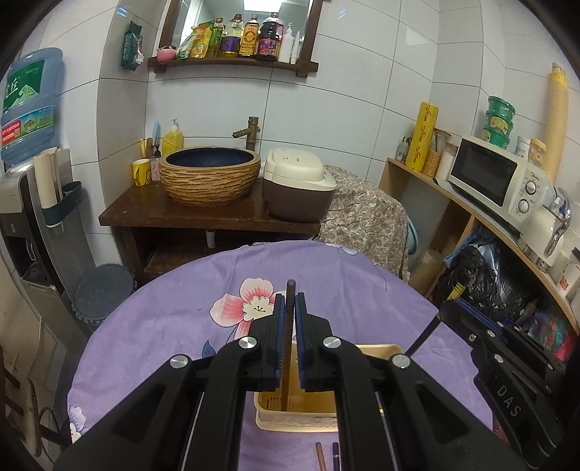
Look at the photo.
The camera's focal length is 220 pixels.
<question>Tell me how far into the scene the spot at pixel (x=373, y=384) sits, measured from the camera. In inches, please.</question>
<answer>2.3 in</answer>
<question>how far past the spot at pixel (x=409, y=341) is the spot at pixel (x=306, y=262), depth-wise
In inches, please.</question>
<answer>5.7 in</answer>
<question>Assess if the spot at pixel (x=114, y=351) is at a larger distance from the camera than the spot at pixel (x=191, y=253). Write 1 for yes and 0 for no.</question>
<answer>0</answer>
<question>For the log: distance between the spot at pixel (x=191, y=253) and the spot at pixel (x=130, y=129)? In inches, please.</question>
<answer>24.6 in</answer>
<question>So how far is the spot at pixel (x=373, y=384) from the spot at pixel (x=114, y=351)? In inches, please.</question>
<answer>15.2 in</answer>
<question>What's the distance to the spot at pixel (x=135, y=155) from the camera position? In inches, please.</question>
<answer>30.0 in</answer>
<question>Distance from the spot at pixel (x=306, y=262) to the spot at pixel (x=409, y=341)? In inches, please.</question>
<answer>11.3 in</answer>
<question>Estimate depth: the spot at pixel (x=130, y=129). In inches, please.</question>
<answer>26.1 in</answer>
